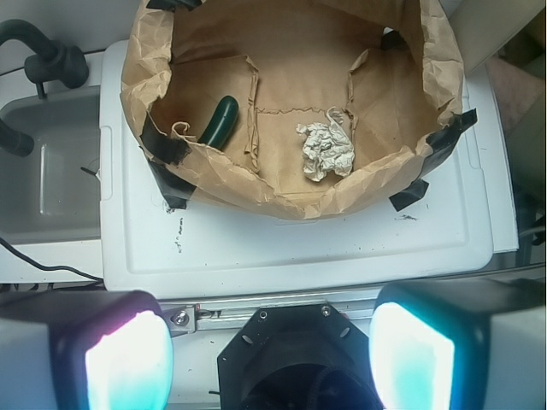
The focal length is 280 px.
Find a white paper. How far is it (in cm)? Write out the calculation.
Pixel: (326, 149)
Endpoints: (303, 149), (350, 140)
Size in pixels = √((350 - 303)² + (149 - 140)²) = 48 px
True size ≈ 4.5 cm
Distance from the camera = focal length · true size / size in pixels = 280 · 4.5 / 48 = 26.2 cm
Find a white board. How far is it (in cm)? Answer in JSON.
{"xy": [299, 248], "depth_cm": 29.1}
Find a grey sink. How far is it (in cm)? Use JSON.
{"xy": [46, 163], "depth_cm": 39.3}
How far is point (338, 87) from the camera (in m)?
0.305
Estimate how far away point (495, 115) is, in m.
0.301
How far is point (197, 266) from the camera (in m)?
0.294
